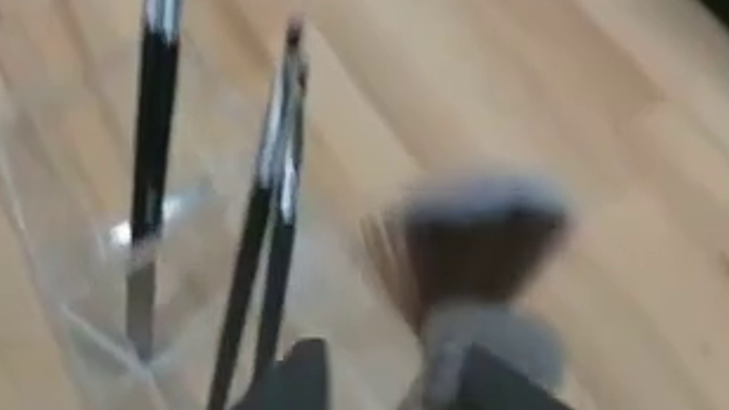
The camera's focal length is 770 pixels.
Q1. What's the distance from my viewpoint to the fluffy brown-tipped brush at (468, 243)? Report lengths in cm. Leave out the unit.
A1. 13.1

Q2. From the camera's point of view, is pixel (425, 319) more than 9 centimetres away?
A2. yes

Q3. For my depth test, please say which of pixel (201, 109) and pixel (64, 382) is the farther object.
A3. pixel (201, 109)

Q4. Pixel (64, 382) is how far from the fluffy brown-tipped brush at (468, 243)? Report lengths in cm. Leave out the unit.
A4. 17.2

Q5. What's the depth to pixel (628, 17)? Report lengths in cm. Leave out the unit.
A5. 30.8

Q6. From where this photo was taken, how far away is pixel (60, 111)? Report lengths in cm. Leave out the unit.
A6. 28.7

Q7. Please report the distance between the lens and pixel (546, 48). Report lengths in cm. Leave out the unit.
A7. 30.2

